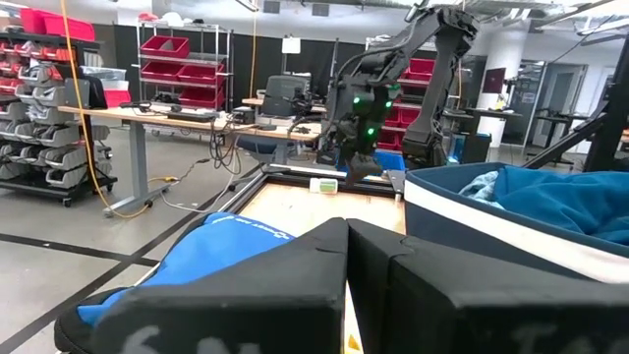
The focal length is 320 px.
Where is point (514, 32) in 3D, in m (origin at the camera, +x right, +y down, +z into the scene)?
(2.709, -2.016, 4.322)

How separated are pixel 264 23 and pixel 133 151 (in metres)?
3.10

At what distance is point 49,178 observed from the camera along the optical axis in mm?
2352

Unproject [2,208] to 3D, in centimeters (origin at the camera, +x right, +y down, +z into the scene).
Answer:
(-226.9, 21.0, 227.5)

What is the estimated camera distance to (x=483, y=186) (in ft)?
1.74

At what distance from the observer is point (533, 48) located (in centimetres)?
432.8

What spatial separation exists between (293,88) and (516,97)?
3503 mm

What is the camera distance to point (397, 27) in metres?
4.66

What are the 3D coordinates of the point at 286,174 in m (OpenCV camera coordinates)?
(-0.079, -0.014, 0.827)

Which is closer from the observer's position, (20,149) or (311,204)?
(311,204)

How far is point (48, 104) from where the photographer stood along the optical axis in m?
2.16

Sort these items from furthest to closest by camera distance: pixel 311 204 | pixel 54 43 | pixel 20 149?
1. pixel 20 149
2. pixel 54 43
3. pixel 311 204

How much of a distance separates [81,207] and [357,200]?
2549 millimetres

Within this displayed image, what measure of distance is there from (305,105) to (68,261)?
1827mm

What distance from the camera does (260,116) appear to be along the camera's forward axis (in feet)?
7.82

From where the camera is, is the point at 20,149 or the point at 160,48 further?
the point at 160,48

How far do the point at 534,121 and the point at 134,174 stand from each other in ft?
16.32

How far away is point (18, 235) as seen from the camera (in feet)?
6.42

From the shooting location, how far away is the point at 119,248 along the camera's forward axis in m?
1.93

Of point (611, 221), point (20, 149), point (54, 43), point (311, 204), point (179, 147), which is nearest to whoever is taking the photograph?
point (611, 221)

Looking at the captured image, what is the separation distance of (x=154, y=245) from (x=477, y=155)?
3285mm

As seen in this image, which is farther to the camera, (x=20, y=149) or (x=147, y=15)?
(x=147, y=15)

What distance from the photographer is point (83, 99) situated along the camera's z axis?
6.898 ft
